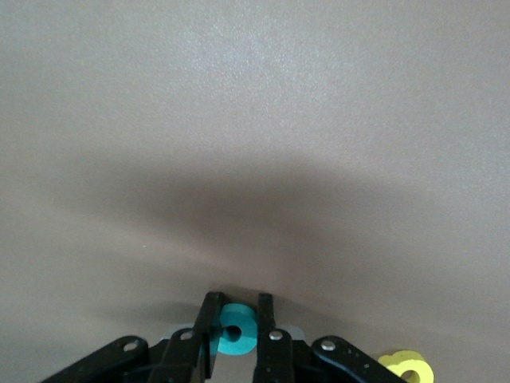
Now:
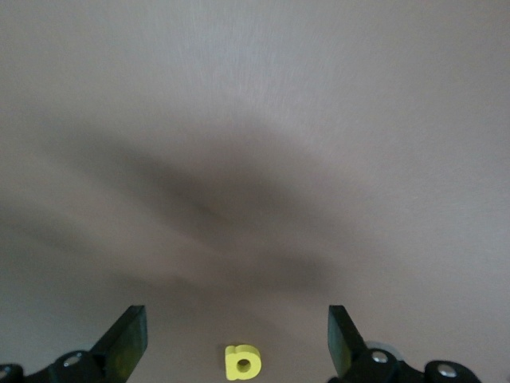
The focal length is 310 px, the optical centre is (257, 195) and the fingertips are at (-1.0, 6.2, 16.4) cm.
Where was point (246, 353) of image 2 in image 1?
[411, 362]
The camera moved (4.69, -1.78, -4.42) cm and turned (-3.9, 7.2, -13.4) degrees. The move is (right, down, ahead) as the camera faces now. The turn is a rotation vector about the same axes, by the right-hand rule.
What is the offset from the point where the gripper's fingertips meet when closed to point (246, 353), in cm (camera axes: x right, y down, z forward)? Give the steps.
Match in image 1: (411, 362)
Lens distortion: small
Without the rotation = (411, 362) rotated by (3.9, -7.2, 13.4) degrees = (325, 353)
Shift in x = 325 - 246 = 79 px
Pixels from centre = 325 - 257 = 68 px
Depth = (focal length * move right - pixels from centre * move ahead) / shift = (310 * 4.69 - 68 * (-4.42)) / 79 = (1453.9 - (-300.56)) / 79 = 1754.46 / 79 = 22.2 cm
Right of the camera ~ -0.8 cm
Down from the camera ~ 11.5 cm
Offset = (right, down, depth) - fingertips = (-0.8, 11.5, 22.2) - (-1.0, 6.2, 16.4) = (0.2, 5.3, 5.8) cm
If I closed now, would that point be between the fingertips? no
